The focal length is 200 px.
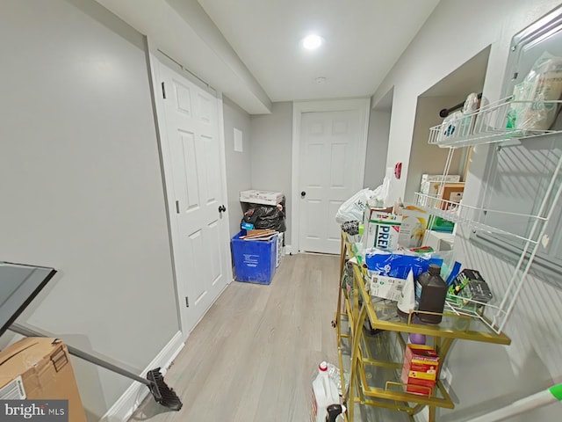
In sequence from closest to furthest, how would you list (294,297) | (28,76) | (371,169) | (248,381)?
1. (28,76)
2. (248,381)
3. (294,297)
4. (371,169)

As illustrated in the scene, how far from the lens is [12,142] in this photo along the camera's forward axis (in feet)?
2.31

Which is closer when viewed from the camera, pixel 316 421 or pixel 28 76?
pixel 28 76

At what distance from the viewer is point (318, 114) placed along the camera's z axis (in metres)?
2.89

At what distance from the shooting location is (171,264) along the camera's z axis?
1.53 m

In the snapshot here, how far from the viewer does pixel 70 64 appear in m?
0.86

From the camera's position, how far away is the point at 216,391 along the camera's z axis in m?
1.31

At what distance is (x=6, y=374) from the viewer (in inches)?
21.6

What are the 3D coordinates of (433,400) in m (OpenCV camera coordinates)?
(0.60, 0.74, 0.80)

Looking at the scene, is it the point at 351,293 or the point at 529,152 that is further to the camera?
the point at 351,293

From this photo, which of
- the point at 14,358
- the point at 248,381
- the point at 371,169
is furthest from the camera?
the point at 371,169

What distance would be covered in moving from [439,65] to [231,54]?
144 cm

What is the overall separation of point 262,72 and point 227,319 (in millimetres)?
2430

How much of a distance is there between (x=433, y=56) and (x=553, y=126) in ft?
3.16

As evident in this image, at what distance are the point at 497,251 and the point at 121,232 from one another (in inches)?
66.0

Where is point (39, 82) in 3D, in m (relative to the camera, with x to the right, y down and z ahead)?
(-0.91, -0.48, 0.77)

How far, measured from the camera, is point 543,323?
56cm

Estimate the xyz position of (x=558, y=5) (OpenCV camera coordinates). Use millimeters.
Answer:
(759, -562, 560)

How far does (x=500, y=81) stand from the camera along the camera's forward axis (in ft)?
2.43

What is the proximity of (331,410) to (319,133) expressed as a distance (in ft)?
9.43

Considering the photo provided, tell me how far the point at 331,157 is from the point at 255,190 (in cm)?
122

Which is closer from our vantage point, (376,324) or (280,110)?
(376,324)

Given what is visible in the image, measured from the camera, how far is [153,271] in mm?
1350
